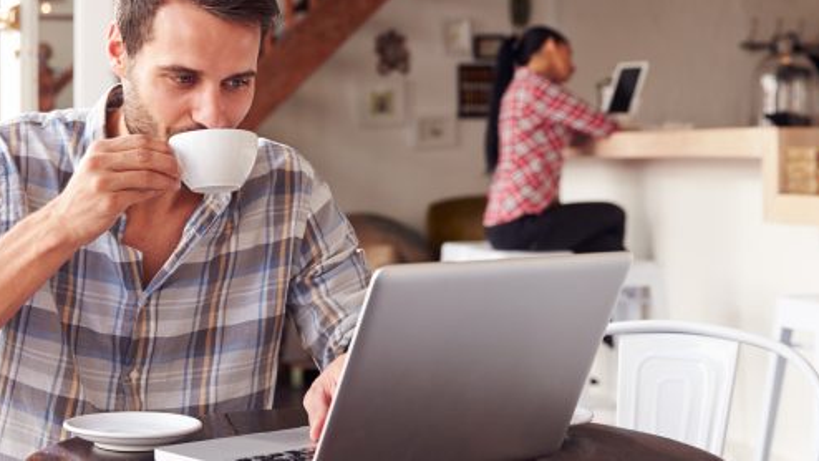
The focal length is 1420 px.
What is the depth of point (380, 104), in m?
7.965
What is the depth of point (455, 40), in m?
8.070
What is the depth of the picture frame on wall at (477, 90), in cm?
815.6
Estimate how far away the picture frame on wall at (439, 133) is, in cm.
810.9
